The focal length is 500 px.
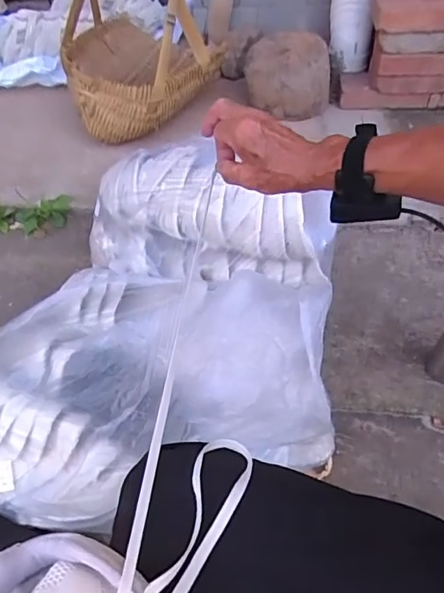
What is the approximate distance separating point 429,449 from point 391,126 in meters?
0.974

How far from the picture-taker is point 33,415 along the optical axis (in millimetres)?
667

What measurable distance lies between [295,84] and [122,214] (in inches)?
24.48

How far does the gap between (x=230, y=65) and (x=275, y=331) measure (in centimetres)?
116.5

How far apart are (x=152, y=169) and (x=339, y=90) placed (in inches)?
30.60

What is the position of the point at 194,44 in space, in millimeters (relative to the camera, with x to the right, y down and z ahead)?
(-71, -639, 1269)

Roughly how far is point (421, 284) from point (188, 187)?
55.6cm

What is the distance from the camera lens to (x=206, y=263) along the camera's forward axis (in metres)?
0.903

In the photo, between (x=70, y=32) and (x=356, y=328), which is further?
(x=70, y=32)

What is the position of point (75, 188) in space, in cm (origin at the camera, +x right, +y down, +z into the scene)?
(-38.5, -28.4, 129.0)

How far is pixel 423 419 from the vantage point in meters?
0.887

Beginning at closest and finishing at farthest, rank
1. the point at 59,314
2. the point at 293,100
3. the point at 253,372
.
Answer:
the point at 253,372, the point at 59,314, the point at 293,100

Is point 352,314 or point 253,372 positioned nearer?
point 253,372

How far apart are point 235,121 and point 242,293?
0.269 m

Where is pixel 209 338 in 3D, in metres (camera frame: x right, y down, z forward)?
(-0.018, 0.059, 0.702)

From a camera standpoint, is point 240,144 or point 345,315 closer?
point 240,144

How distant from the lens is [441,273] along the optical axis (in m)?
1.104

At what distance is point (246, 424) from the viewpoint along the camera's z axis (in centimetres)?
68.3

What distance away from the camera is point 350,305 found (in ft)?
3.462

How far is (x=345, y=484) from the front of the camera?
81.2 cm

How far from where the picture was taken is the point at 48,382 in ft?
2.284

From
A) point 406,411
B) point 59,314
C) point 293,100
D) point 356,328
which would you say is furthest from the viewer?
point 293,100

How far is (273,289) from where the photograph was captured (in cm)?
70.2
